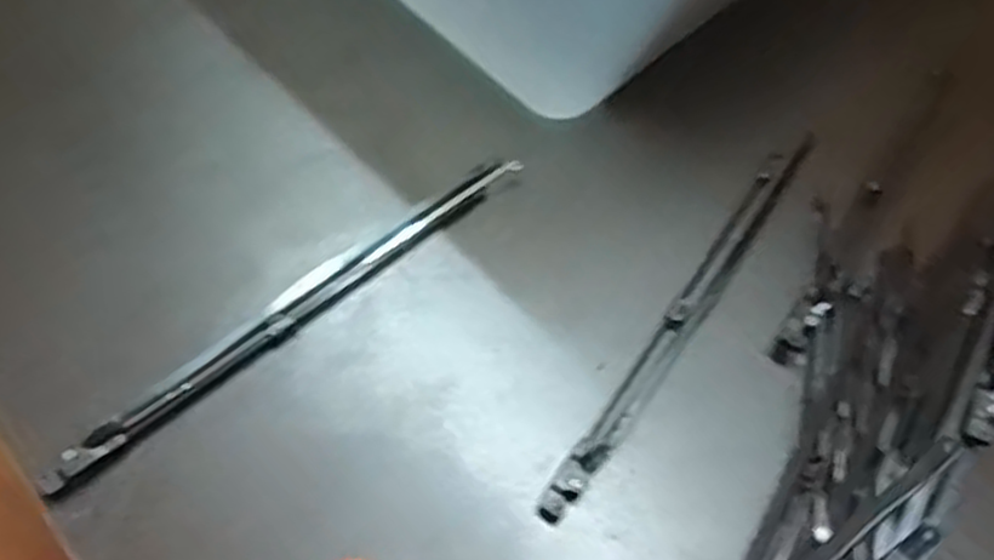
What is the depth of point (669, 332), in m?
0.321
